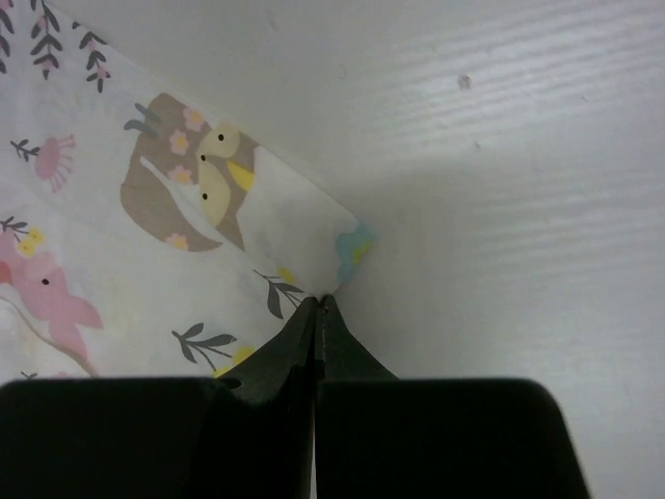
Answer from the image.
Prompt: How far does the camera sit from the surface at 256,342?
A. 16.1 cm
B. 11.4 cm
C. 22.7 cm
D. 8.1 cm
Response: A

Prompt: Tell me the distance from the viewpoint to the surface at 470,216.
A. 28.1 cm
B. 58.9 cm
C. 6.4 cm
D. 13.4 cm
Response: D

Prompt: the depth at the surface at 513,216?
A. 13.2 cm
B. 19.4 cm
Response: A

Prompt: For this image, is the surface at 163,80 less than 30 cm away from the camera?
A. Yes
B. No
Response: A

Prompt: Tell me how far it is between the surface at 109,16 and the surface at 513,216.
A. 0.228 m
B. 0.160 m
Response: B

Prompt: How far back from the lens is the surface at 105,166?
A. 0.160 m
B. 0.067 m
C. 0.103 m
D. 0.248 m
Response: A

